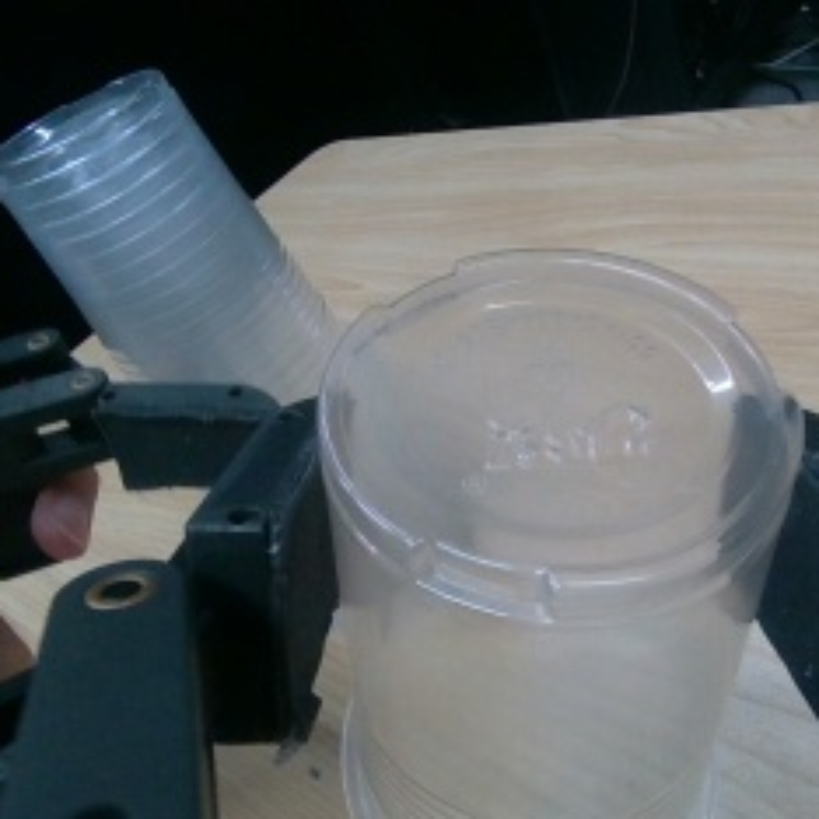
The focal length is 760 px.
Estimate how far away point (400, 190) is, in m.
0.56
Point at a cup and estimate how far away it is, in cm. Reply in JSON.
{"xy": [124, 197], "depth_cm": 17.8}
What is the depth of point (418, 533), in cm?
6.8
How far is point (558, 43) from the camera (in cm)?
148.0
